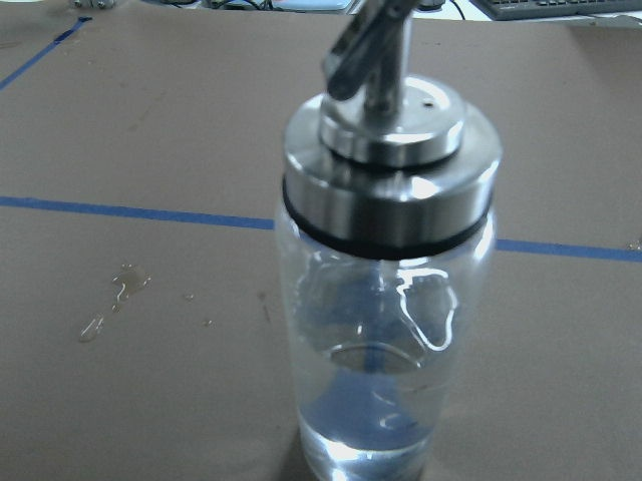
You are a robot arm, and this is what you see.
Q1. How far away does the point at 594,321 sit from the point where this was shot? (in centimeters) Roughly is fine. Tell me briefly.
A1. The depth of the point at 594,321 is 27 centimeters.

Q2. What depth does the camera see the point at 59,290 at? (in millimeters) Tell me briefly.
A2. The point at 59,290 is at a depth of 286 millimeters.

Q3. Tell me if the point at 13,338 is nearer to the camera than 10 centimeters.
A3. no

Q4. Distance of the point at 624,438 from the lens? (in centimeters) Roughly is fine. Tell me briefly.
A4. From the viewpoint of this photo, the point at 624,438 is 22 centimeters away.

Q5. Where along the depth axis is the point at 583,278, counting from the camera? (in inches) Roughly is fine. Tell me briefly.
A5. Looking through the camera, the point at 583,278 is about 11 inches away.

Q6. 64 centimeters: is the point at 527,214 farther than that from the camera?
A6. no

